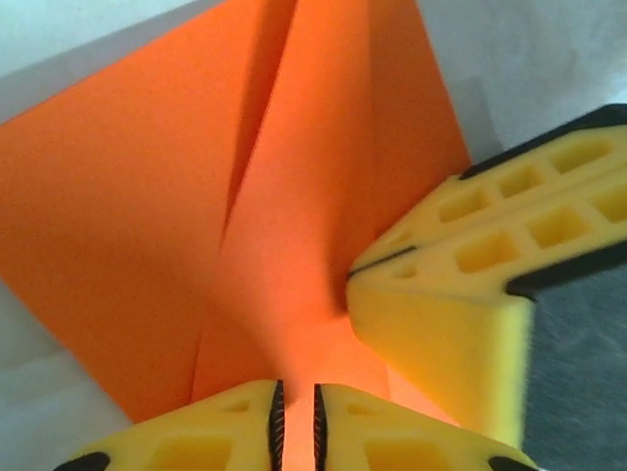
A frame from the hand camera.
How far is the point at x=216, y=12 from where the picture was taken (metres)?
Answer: 0.081 m
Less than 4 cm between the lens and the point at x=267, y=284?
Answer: no
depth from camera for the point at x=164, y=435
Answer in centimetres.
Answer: 6.9 cm
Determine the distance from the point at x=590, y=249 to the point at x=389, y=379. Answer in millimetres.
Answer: 63 mm
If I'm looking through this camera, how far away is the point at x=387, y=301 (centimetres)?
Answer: 9.2 cm
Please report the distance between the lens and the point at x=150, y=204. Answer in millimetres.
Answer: 79 mm
